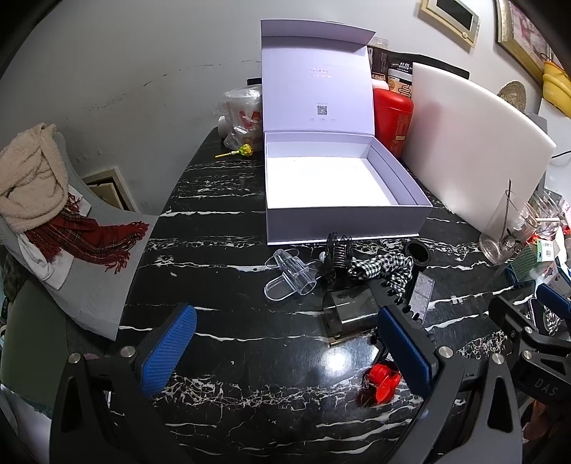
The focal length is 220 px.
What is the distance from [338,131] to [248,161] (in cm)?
18.8

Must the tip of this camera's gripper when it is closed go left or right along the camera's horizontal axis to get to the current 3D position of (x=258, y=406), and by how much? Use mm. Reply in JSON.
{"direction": "left", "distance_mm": 23}

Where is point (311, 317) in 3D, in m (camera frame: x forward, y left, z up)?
(0.215, -0.027, -0.078)

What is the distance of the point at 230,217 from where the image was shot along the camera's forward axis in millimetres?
308

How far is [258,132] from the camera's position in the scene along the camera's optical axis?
1.323 feet

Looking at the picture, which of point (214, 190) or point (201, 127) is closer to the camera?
point (214, 190)

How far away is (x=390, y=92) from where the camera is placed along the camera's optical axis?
344mm

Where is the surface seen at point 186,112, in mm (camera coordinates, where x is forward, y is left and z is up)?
(533, 298, 392)

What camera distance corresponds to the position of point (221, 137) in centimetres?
48.7

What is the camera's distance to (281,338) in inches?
7.85

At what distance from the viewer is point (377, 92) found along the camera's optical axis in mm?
344

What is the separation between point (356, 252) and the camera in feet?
0.88

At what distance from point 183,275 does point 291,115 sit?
0.33 metres

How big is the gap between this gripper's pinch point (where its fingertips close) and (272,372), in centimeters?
9.8

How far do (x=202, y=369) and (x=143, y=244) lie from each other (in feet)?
2.03

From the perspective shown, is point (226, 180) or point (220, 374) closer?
point (220, 374)

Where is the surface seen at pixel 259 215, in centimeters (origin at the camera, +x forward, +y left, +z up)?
(31.1, 3.6, 3.7)

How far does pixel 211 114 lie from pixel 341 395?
0.70 m

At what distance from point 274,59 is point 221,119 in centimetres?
20.5

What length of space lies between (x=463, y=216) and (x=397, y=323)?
1.247 feet

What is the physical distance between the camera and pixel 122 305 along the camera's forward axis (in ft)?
1.61

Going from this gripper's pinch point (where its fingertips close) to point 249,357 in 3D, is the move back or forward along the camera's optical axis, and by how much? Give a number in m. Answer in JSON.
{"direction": "forward", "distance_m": 0.055}

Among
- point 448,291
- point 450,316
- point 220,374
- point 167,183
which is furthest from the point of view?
point 167,183

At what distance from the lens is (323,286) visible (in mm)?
238

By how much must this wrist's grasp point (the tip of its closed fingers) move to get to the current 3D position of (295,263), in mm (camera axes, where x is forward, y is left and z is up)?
(103, -12, 11)

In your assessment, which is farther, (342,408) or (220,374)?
(220,374)

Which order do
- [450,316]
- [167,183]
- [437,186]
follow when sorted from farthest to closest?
[167,183], [437,186], [450,316]
